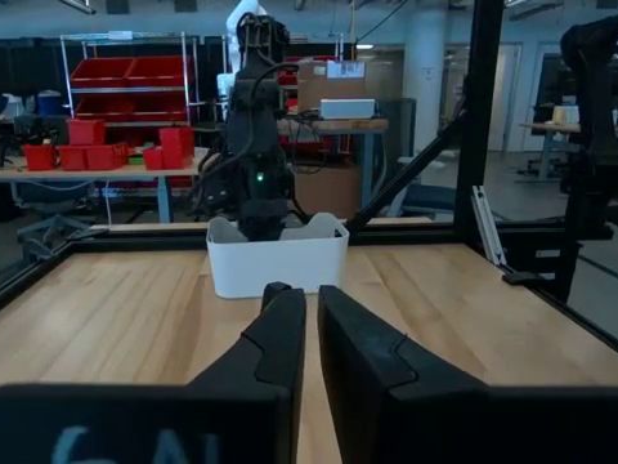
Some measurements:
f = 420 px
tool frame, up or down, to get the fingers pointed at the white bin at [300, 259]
Down
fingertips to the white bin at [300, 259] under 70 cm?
Yes
